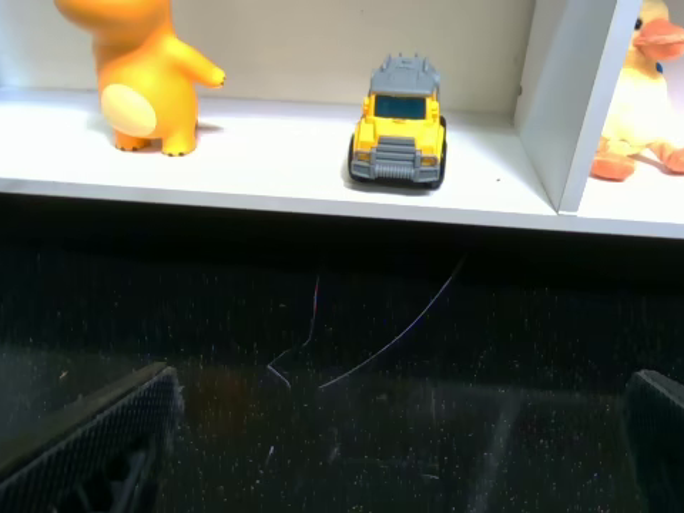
Pixel (315, 435) vs pixel (582, 339): is the first one farther from the camera? Return a boolean.
False
Estimate depth: pixel (462, 302).
About 35.7 cm.
Is pixel (67, 476) in excess of 10 cm from the lens? Return a boolean.
False
Pixel (187, 441) — depth?
About 25.9 cm.
what is distance between pixel (187, 441) and pixel (195, 490)
About 3.1 cm.
Give me the range from the camera to pixel (274, 204).
About 30.6 cm.
